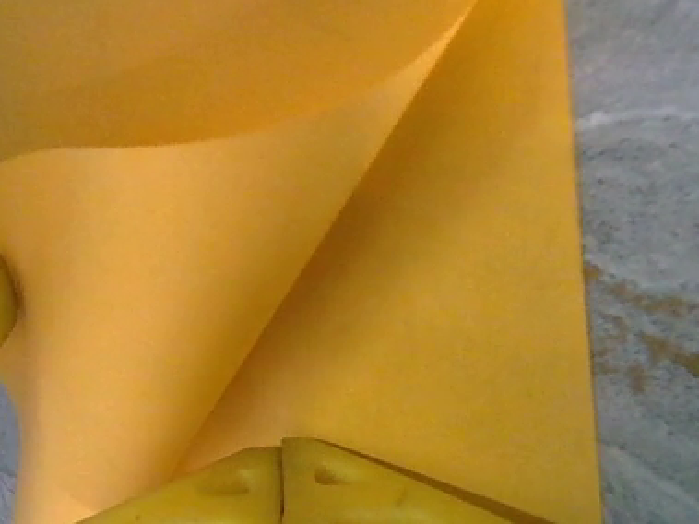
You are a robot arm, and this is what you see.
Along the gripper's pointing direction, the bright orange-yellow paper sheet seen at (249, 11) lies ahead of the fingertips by 0.010 m.
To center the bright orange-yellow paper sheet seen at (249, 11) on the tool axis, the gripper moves 0.004 m left and 0.058 m up.
